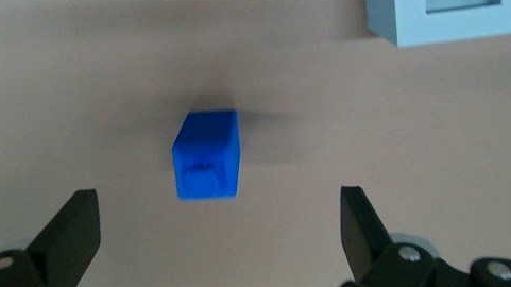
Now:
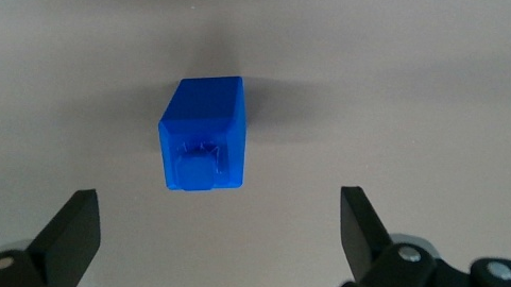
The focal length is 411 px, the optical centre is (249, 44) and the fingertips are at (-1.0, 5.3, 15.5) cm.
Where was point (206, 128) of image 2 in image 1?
[208, 150]
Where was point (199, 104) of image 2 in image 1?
[202, 132]
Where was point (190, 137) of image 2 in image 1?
[196, 157]
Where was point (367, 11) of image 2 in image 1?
[333, 56]
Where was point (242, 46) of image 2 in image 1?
[236, 86]
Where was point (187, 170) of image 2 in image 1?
[193, 183]
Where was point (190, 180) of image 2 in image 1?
[196, 191]
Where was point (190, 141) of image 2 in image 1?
[196, 161]
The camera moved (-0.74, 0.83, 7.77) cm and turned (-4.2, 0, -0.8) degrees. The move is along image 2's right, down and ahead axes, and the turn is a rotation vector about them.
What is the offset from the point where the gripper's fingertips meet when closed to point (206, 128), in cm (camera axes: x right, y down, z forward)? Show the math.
Match in image 1: (208, 150)
Lens distortion: small
Corrected for the turn = (208, 150) rotated by (4.2, 0, 0.8) degrees = (207, 118)
Shift in y = 118 - 128 = -10 px
Pixels from centre = 118 - 44 = 74 px
Depth = (focal length * move down - pixels from centre * move ahead) / shift = (411 * 0.83 - 74 * 7.77) / (-10) = (341.13 - 574.98) / (-10) = -233.85 / (-10) = 23.4 cm
Right of the camera = (x - centre x) * depth / focal length = (206 - 249) * 23.4 / 411 = -2.4 cm
Down from the camera = (y - centre y) * depth / focal length = (128 - 44) * 23.4 / 411 = 4.8 cm
From the fingertips = (right, down, depth) - fingertips = (-2.4, 4.8, 23.4) - (-1.0, 5.3, 15.5) = (-1.4, -0.5, 7.9) cm
Between the fingers? no
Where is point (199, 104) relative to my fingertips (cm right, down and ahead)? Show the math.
Match in image 1: (202, 132)
Lens distortion: small
Corrected for the turn = (202, 132) rotated by (4.2, 0, 0.8) degrees = (202, 100)
Shift in y = 100 - 104 = -4 px, too small to triangulate
Depth: about 25.3 cm
Right of the camera = (x - centre x) * depth / focal length = (199 - 249) * 25.3 / 411 = -3.1 cm
Down from the camera = (y - centre y) * depth / focal length = (104 - 44) * 25.3 / 411 = 3.7 cm
From the fingertips = (right, down, depth) - fingertips = (-3.1, 3.7, 25.3) - (-1.0, 5.3, 15.5) = (-2.1, -1.6, 9.8) cm
Between the fingers? no
